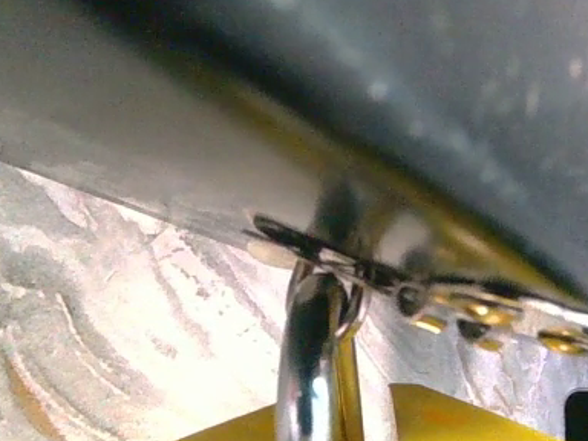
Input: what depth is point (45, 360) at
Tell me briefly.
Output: Maybe 10.1 cm.
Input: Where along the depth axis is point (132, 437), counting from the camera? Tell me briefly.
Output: About 11.4 cm.
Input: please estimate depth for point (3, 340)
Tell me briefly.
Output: 9.6 cm or so.
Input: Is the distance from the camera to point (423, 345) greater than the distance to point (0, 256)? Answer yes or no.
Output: Yes.
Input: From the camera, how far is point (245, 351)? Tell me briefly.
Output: 13.0 cm, roughly.
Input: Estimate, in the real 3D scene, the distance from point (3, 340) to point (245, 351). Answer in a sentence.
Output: My estimate is 4.9 cm.
